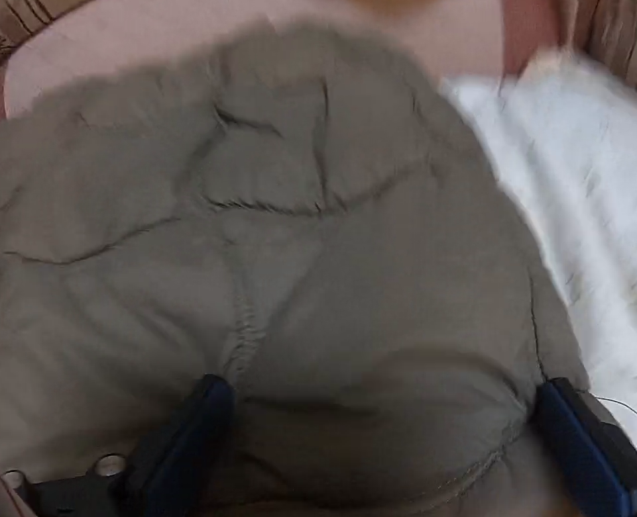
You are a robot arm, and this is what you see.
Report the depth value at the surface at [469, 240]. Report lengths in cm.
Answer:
12.7 centimeters
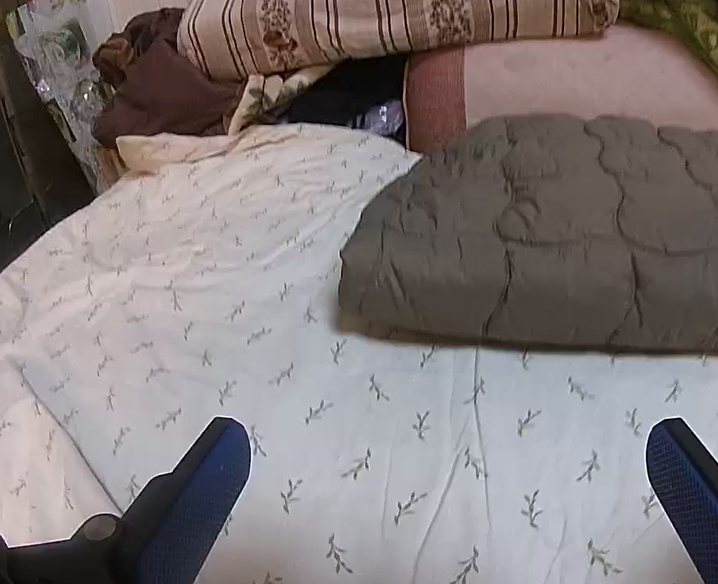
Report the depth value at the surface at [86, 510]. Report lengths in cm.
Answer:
28.8 centimeters
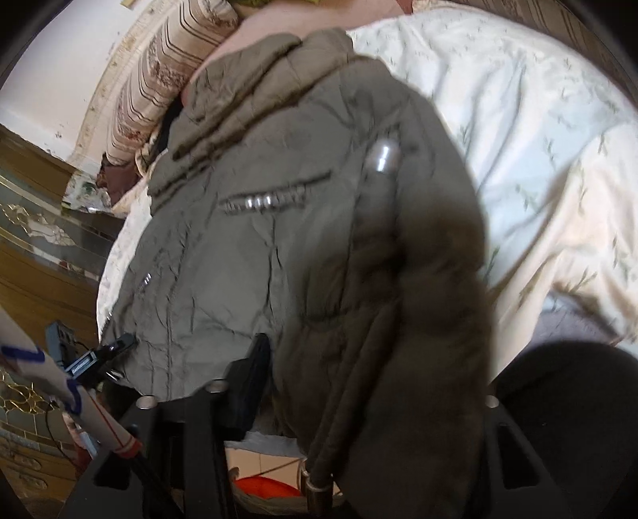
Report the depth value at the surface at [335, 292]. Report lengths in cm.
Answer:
9.5 centimeters
